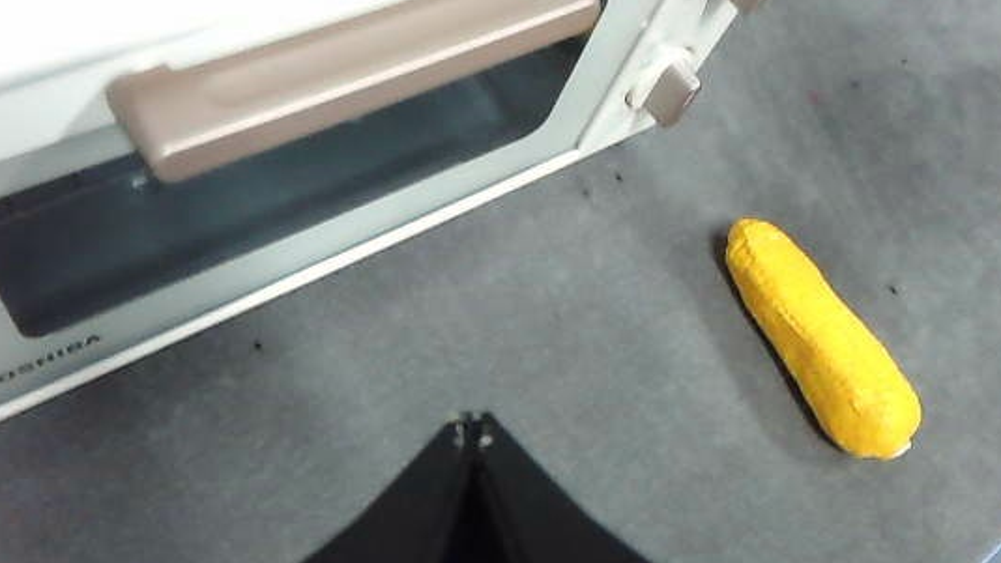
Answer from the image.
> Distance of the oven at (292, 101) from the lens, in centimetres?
The oven at (292, 101) sits about 20.8 cm away.
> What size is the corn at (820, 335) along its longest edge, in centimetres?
13.4 cm end to end.
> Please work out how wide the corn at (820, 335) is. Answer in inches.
It measures about 1.6 in.
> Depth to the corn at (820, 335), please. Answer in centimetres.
Approximately 40.4 cm.
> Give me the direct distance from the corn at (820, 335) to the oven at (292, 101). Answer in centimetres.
Best guess: 29.6 cm.
